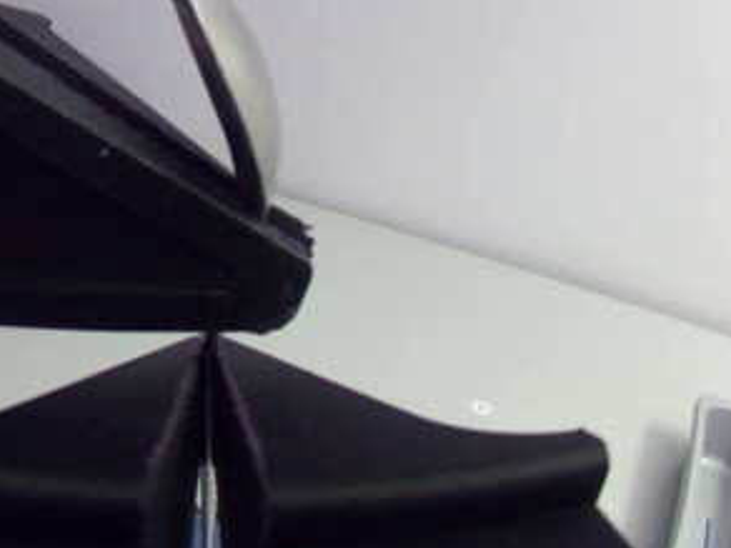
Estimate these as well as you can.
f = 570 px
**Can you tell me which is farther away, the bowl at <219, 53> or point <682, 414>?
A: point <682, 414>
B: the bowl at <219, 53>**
A

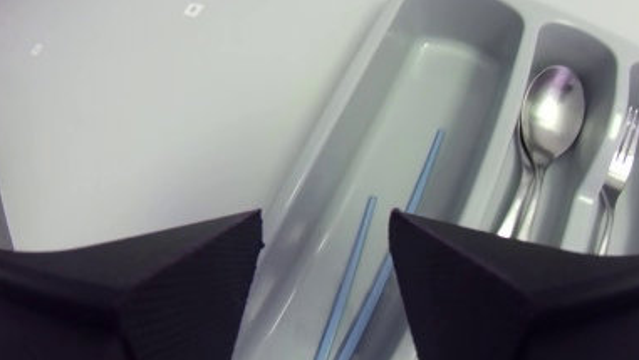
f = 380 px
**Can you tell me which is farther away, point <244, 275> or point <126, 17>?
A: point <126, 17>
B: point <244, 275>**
A

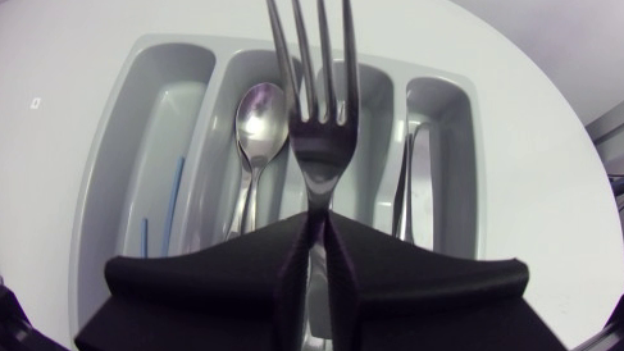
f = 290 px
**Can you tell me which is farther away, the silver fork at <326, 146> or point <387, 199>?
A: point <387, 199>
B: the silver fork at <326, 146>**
A

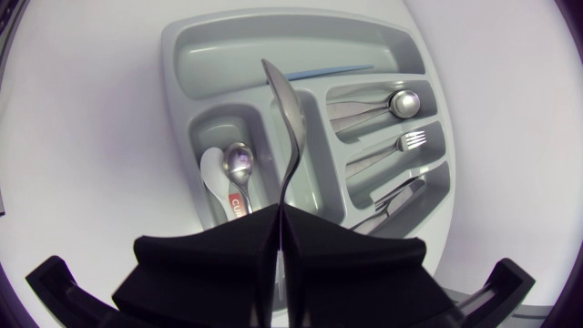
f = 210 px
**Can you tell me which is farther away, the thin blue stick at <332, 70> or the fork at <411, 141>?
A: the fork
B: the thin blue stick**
A

